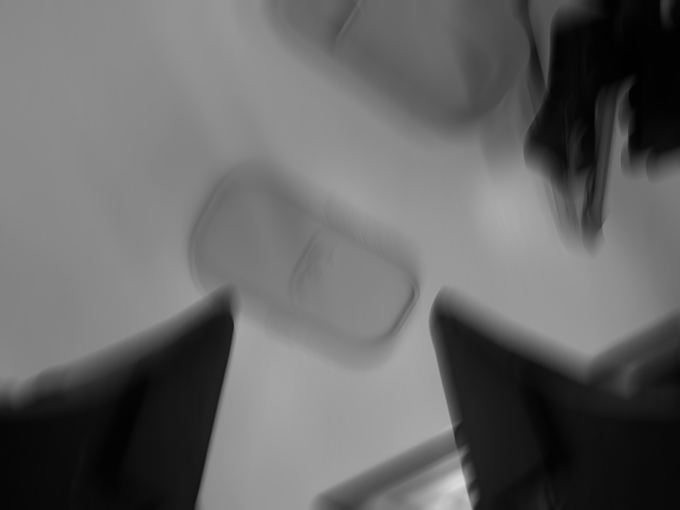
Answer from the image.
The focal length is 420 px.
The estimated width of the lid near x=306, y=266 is 4 inches.
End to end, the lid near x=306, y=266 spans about 7 inches.
